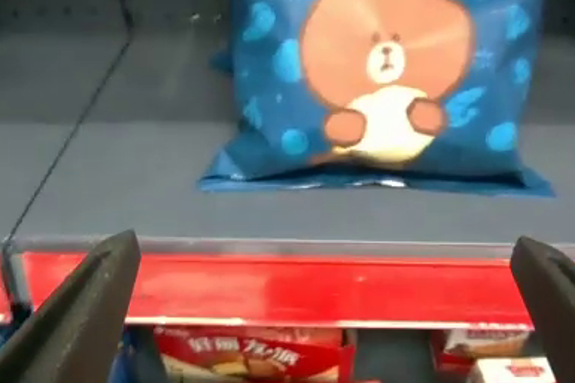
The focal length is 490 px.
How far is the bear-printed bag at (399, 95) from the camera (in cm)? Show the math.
Real span ≈ 17.7 cm
Edge pixels: (236, 95), (526, 95)
Span in pixels = 526 - 236 = 290 px
Distance = focal length × real span / span in pixels = 490 × 17.7 / 290 = 29.9 cm
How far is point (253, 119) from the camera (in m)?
0.29
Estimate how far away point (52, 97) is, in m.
0.38
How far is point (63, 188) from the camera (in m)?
0.31
